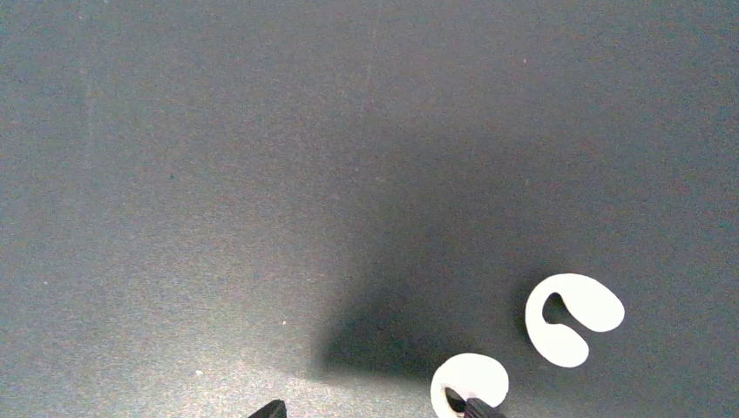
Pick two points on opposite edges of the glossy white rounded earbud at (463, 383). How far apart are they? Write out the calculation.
Real span ≈ 2.5 cm
Opposite edges: (430, 393), (506, 372)
Apparent span = √((506 − 430)² + (393 − 372)²) = 79 px
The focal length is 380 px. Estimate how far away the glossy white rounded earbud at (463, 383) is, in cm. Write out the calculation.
Depth = focal length × real span ÷ apparent span = 380 × 2.5 ÷ 79 = 12.0 cm
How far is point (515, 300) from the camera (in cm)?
12.2
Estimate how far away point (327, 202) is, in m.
0.128
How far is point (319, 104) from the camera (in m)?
0.130
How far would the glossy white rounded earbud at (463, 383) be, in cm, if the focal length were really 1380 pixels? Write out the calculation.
Depth = focal length × real span ÷ apparent span = 1380 × 2.5 ÷ 79 = 43.7 cm
